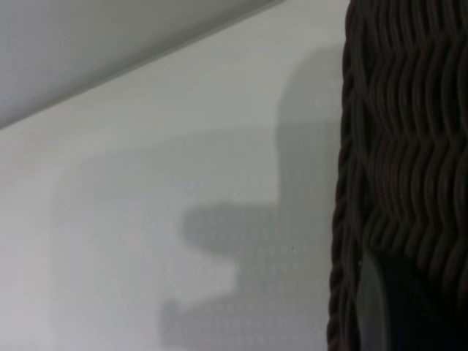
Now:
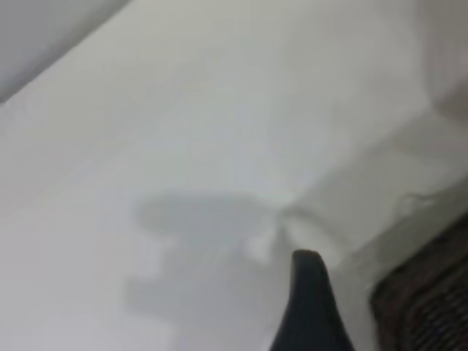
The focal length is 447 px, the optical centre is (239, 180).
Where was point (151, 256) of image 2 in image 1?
[208, 306]
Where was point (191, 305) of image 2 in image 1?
out of view
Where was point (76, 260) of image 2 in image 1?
[123, 286]
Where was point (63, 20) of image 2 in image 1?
[181, 13]
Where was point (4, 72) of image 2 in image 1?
[103, 56]
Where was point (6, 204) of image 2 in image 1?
[65, 200]
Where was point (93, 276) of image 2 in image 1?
[137, 311]
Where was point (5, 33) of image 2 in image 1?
[116, 11]
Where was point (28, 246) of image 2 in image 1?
[76, 254]
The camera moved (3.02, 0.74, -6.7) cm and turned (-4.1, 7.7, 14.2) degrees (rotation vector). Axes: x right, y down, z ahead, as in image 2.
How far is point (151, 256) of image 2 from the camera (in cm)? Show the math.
Same point in image 1: (208, 306)
Lens distortion: small
Corrected for the turn = (208, 306) rotated by (4.1, -7.7, -14.2) degrees = (177, 285)
Parallax in y = 285 - 256 = 29 px
Pixels from centre = 285 - 180 = 105 px
Depth = (focal length × move down - pixels from centre × move ahead) / parallax = (447 × 0.74 - 105 × (-6.7)) / 29 = (330.78 - (-703.5)) / 29 = 1034.28 / 29 = 35.7 cm
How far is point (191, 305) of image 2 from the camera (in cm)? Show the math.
Same point in image 1: out of view, so can't triangulate
Depth by eye ≈ 35.8 cm
